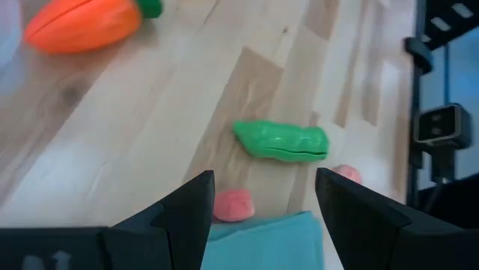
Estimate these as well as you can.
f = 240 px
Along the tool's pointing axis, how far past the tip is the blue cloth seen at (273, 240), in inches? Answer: approx. 1.7in
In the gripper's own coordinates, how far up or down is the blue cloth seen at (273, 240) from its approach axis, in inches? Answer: down by 3.0in
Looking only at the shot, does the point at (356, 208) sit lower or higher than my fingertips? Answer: lower
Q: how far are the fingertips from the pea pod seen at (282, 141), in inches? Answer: approx. 3.5in
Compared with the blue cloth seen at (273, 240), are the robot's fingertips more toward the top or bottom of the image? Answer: top
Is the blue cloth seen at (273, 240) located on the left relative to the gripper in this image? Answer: no
